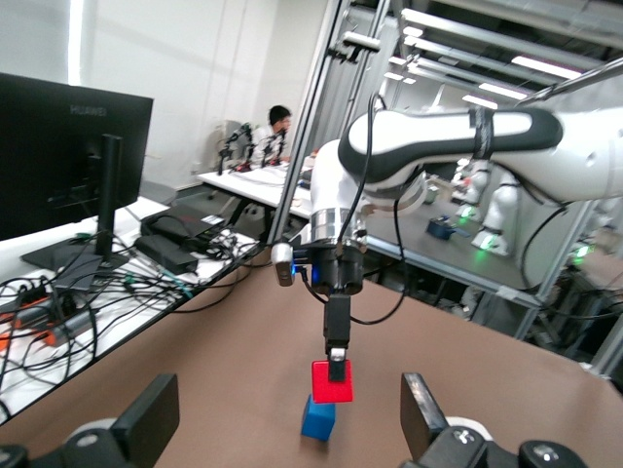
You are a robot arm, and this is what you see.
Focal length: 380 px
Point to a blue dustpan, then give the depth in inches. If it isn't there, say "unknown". unknown
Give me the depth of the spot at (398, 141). From the look of it, the spot at (398, 141) is 20.0 inches from the camera.
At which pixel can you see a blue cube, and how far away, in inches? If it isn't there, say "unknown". (319, 419), 25.4 inches
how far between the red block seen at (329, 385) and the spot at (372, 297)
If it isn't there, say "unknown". Measured point to point, the red block seen at (329, 385) and the spot at (372, 297) are 30.5 inches apart.
